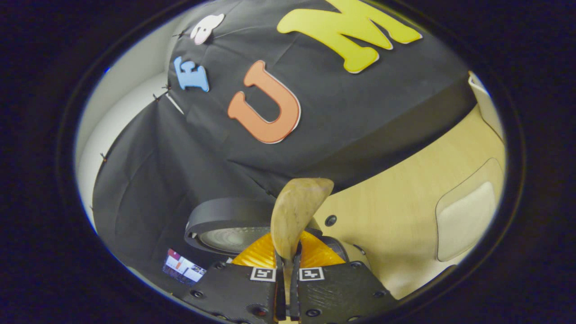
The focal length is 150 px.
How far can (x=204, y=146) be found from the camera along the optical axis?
82.7cm

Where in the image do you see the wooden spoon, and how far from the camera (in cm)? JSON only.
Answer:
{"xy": [294, 216], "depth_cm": 9.1}

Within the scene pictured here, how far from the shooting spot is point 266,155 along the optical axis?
2.340 feet

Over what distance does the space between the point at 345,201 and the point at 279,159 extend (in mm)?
367

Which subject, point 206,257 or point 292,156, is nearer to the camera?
point 292,156

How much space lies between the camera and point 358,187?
552mm

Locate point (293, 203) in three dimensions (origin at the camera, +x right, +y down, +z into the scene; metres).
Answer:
(0.005, 0.019, 0.091)

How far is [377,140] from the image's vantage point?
41.8 cm

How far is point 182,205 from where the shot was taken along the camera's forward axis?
78.6 centimetres

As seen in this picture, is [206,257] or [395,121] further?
[206,257]

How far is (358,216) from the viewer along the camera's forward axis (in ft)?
1.472

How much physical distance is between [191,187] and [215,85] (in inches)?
27.10

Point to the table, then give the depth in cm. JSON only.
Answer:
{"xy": [405, 189], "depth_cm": 34.8}

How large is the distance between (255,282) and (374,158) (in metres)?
0.577

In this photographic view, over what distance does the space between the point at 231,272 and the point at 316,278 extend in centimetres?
4.8

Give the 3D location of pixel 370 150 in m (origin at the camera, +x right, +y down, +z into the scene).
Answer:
(0.308, -0.102, 0.470)

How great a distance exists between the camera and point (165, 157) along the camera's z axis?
0.779 metres

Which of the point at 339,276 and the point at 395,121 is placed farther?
the point at 395,121

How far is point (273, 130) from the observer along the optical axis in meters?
0.587
